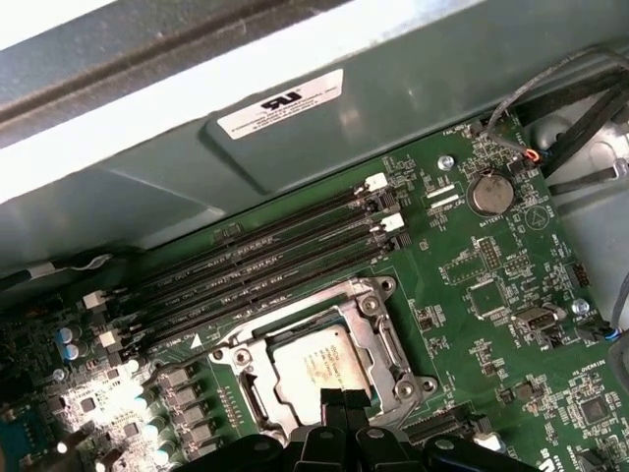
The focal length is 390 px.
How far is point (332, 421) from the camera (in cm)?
11.7
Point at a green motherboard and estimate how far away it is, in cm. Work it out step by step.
Pixel: (171, 356)
Opposite edges: (55, 295), (592, 295)
Size in pixels = 592 - 55 = 537 px
True size ≈ 28.0 cm
Distance from the camera = focal length * true size / size in pixels = 390 * 28.0 / 537 = 20.3 cm
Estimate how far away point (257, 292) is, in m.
0.200
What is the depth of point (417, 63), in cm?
10.1
